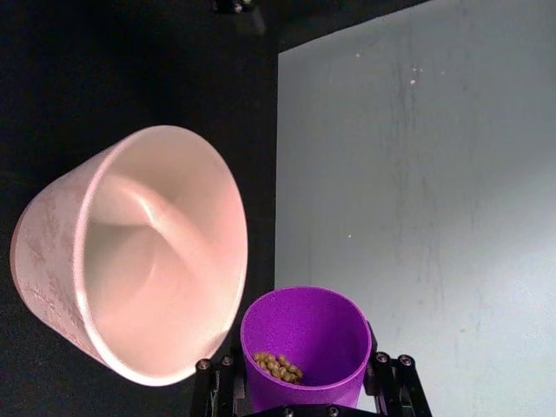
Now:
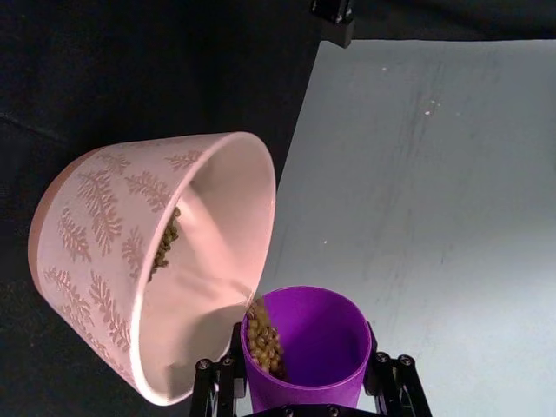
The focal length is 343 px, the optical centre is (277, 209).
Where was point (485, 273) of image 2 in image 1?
[522, 221]
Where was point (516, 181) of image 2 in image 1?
[525, 118]
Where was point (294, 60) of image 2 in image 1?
[252, 68]
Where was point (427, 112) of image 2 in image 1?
[412, 81]
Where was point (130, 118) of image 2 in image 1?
[87, 151]
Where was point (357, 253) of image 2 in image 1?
[383, 238]
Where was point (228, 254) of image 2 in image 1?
[213, 253]
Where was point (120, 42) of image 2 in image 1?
[56, 86]
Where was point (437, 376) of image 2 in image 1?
[505, 342]
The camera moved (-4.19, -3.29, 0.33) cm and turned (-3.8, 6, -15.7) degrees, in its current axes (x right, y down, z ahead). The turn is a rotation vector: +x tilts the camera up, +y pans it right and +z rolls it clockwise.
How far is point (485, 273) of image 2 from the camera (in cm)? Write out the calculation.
In image 1: (522, 221)
Lens distortion: small
Corrected for the turn = (522, 221) rotated by (3.8, -6, 15.7) degrees = (462, 255)
Shift in x = 462 − 485 = -23 px
Pixels from centre = 462 − 277 = 185 px
Depth = (focal length × move right − pixels from centre × move ahead) / shift = (343 × (-4.19) − 185 × 0.33) / (-23) = (-1437.17 − 61.05) / (-23) = -1498.22 / (-23) = 65.1 cm
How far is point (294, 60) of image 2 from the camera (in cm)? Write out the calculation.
In image 1: (252, 68)
Lens distortion: small
Corrected for the turn = (252, 68) rotated by (3.8, -6, 15.7) degrees = (259, 33)
Shift in x = 259 − 294 = -35 px
Pixels from centre = 259 − 277 = -18 px
Depth = (focal length × move right − pixels from centre × move ahead) / shift = (343 × (-4.19) − (-18) × 0.33) / (-35) = (-1437.17 − (-5.94)) / (-35) = -1431.23 / (-35) = 40.9 cm
